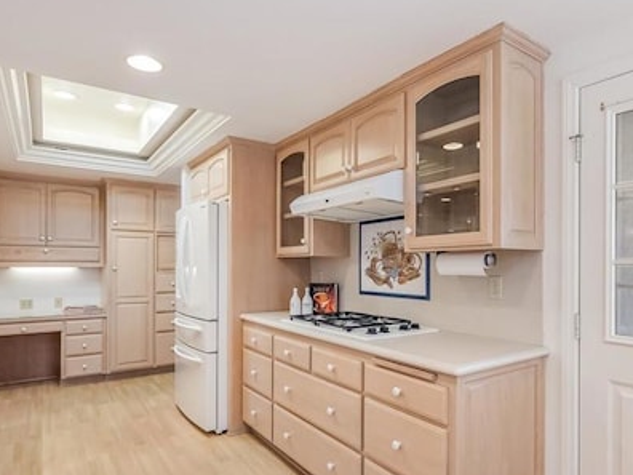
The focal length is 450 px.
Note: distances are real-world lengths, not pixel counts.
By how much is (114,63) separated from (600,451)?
2.82 meters

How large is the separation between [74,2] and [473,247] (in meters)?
1.83

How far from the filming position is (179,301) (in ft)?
12.6

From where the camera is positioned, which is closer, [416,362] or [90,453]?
[416,362]

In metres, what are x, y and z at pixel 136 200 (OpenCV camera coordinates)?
(-1.98, -0.39, 5.22)

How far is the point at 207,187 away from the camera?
156 inches

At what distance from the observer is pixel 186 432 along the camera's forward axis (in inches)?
135

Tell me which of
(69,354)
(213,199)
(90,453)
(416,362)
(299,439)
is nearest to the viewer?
(416,362)

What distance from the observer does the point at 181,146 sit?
4027mm

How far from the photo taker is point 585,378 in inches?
70.6

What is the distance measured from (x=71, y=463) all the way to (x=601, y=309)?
3.25 meters

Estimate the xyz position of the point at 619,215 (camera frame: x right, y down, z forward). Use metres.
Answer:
(1.25, -0.09, 1.75)

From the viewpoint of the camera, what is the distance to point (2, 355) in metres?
4.92

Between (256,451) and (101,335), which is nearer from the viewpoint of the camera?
(256,451)

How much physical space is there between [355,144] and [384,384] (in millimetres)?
1421

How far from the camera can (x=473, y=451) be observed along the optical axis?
1.64m

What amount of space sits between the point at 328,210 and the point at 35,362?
4165mm

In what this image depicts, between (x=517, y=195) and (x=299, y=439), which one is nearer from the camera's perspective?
(x=517, y=195)

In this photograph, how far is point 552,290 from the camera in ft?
6.31

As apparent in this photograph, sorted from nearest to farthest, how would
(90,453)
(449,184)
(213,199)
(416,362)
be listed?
1. (416,362)
2. (449,184)
3. (90,453)
4. (213,199)

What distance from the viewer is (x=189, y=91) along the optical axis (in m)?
2.65

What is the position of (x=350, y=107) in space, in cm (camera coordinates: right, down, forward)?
(22, -77, 274)

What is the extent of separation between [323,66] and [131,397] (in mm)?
3710
